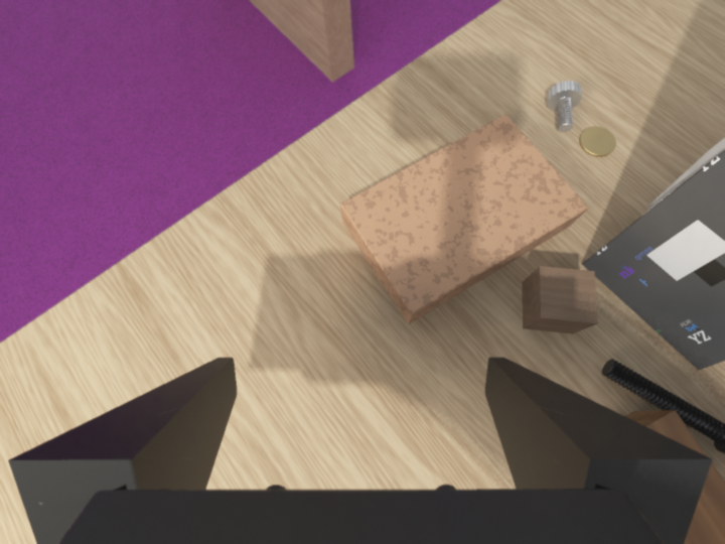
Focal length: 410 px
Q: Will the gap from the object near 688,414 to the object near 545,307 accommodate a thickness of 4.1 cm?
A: no
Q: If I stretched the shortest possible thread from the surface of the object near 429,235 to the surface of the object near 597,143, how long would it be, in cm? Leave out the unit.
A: 4.1
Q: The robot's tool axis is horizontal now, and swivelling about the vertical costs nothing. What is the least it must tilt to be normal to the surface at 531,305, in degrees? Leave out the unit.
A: 0
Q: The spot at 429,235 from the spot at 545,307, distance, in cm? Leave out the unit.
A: 6.6
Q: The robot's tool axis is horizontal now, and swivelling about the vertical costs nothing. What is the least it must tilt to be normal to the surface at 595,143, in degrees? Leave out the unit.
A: 90
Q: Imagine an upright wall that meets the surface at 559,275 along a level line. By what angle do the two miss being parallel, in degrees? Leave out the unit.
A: 90
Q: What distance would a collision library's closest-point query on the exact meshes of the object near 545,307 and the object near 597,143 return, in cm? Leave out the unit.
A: 8.7
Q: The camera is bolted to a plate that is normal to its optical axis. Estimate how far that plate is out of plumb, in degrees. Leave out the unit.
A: 71
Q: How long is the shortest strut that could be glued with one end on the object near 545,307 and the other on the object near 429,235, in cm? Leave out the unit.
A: 1.2
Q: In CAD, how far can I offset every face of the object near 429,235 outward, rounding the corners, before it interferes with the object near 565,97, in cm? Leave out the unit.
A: 3.1
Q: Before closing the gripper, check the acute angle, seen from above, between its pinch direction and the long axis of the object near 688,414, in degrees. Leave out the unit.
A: 34
